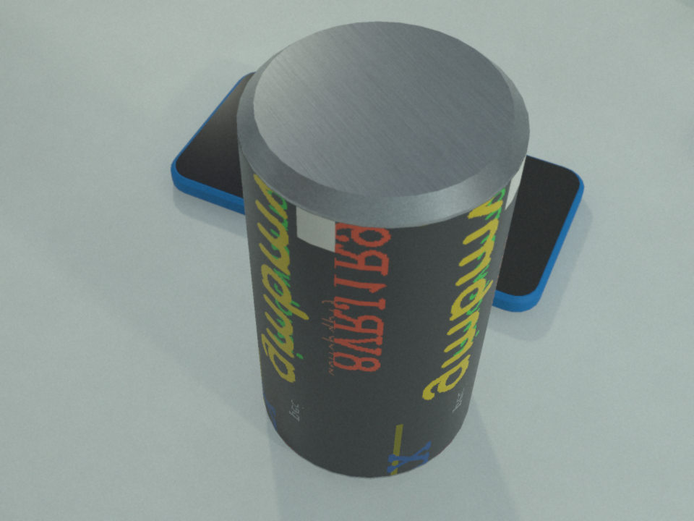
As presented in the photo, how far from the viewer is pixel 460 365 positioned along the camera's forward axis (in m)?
0.251

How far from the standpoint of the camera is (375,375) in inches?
9.34

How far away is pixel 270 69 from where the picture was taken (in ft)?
0.712

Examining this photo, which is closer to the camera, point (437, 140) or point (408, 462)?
point (437, 140)

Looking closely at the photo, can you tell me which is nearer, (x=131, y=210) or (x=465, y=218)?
(x=465, y=218)

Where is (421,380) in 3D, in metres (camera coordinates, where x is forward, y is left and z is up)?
(0.243, -0.019, -0.031)

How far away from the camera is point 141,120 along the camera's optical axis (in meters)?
0.384

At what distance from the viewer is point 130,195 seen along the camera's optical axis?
358 mm

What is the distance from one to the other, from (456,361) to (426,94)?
2.86 inches

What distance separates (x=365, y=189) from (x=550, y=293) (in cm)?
15.6

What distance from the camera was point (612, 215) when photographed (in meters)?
0.355

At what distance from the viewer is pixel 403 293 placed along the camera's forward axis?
21.1 centimetres

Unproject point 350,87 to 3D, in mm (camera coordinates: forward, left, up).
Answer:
(213, -1, 39)

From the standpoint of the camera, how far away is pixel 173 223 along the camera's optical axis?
34.9 centimetres

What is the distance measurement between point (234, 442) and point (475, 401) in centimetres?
7.7

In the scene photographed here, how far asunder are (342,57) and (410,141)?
0.103 ft

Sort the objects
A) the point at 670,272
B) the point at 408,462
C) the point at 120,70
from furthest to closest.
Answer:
the point at 120,70 > the point at 670,272 > the point at 408,462

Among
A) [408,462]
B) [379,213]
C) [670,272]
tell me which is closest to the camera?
[379,213]

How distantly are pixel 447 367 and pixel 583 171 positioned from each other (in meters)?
0.154

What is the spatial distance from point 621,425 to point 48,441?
0.179 meters

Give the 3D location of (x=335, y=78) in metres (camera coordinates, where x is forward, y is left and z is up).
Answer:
(0.215, 0.003, 0.041)

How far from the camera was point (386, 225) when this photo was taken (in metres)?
0.193

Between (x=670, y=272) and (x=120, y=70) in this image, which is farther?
(x=120, y=70)
